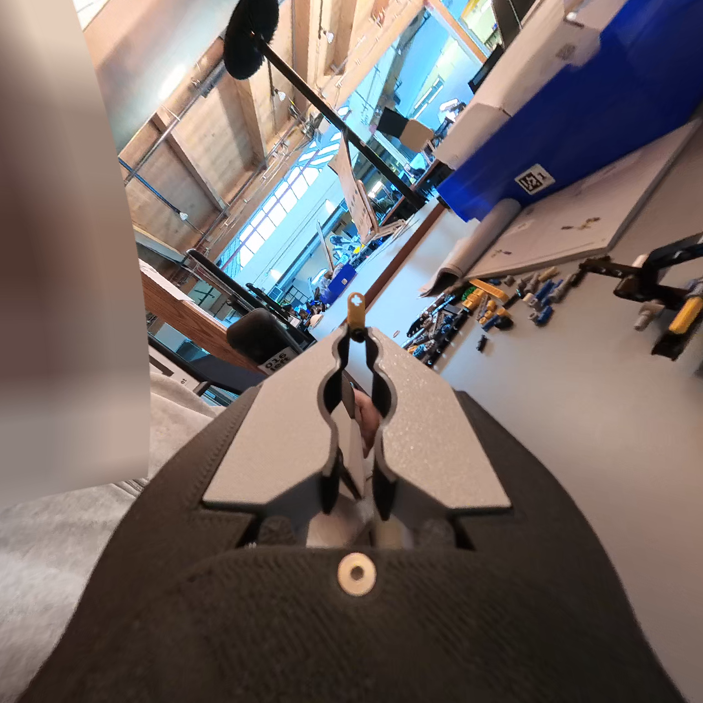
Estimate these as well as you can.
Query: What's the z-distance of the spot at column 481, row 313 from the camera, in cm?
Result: Around 31.8 cm.
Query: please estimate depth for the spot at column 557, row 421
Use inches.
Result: Around 6.6 in.
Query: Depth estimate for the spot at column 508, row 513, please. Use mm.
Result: Around 62 mm.
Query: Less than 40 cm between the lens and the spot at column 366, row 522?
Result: Yes.
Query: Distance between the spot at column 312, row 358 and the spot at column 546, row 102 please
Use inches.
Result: Around 13.7 in.
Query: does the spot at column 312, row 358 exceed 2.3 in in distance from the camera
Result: Yes.
